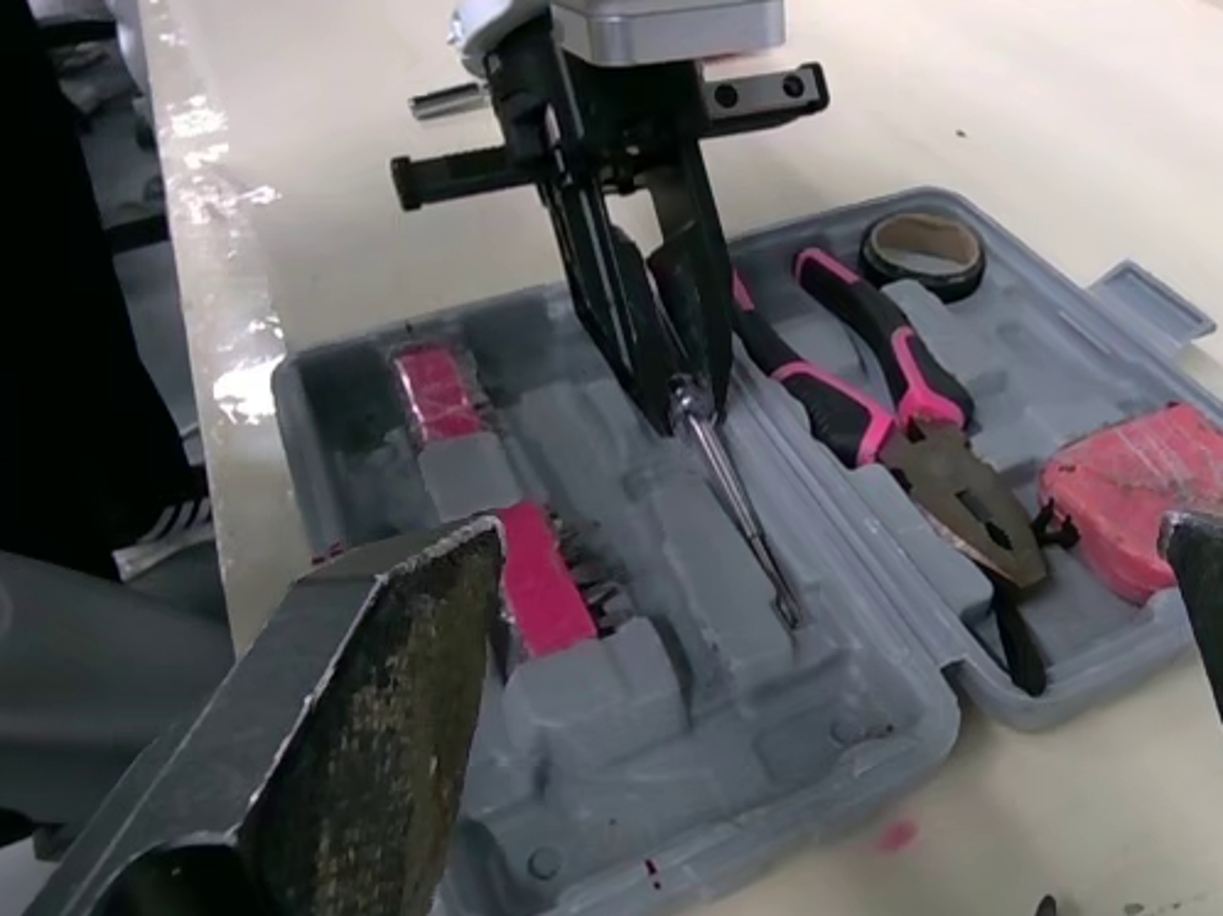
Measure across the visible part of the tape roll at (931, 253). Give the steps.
True size ≈ 4.2 cm
Edges: (865, 237), (984, 267)
Size in pixels = sqrt((984 - 865)^2 + (267 - 237)^2) = 123 px
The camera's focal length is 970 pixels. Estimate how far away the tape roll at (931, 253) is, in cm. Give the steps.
Distance = focal length * true size / size in pixels = 970 * 4.2 / 123 = 33.1 cm
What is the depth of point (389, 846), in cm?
7.0
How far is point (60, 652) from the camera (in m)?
0.36
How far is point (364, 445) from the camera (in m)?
0.28
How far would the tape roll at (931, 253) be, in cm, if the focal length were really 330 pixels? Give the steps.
Distance = focal length * true size / size in pixels = 330 * 4.2 / 123 = 11.3 cm
